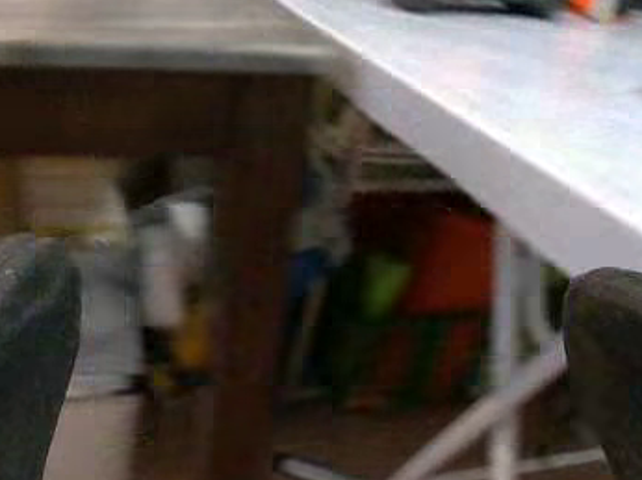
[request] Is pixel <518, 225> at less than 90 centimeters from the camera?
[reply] Yes.
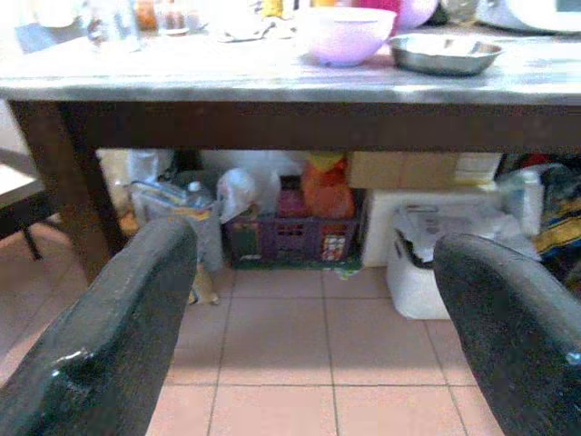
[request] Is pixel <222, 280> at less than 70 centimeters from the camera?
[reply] No.
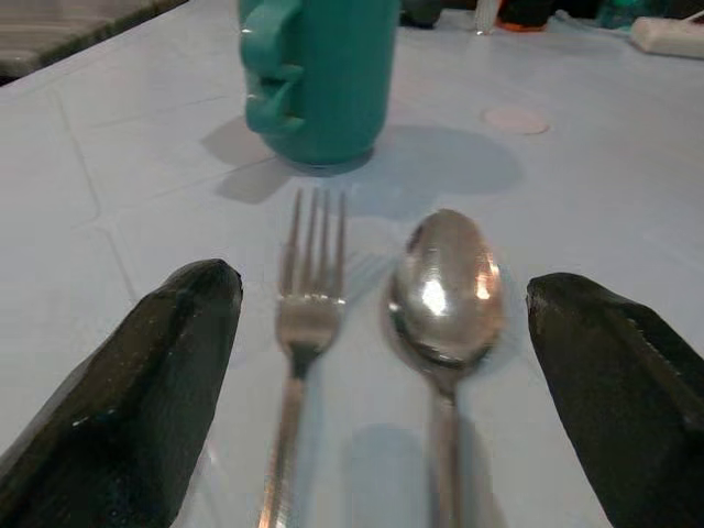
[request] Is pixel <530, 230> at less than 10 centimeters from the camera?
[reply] No.
